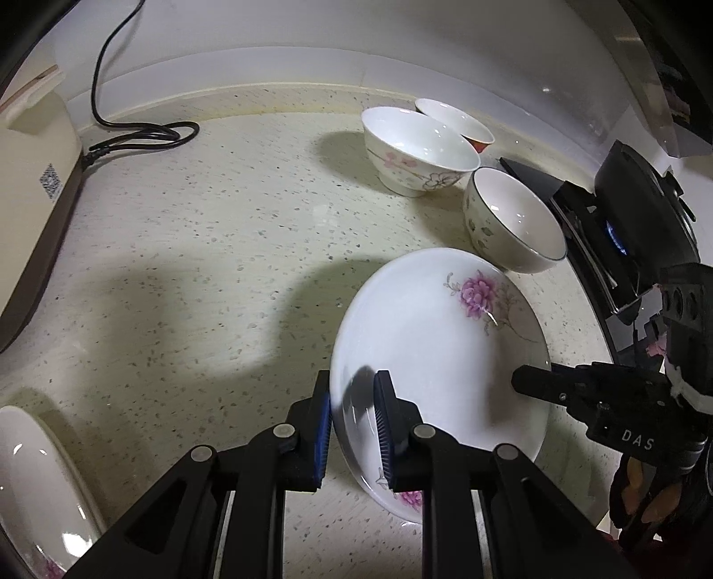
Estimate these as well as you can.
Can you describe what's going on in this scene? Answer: Black robotic grippers are working over a speckled kitchen counter, with one pair of jaws around the edge of a white plate decorated with pink flowers. Several bowls sit behind it, and another dish is partly visible at the lower left. A pot stands on a lit burner at the right, and a black cord lies on the counter by a pale appliance at the left.
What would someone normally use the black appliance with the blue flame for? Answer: It is a gas stove, normally used for heating and cooking food.
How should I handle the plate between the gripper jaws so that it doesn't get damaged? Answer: Hold it firmly but gently by the rim and set it down softly, since it looks like breakable ceramic.
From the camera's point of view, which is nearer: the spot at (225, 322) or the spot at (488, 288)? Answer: The spot at (225, 322)
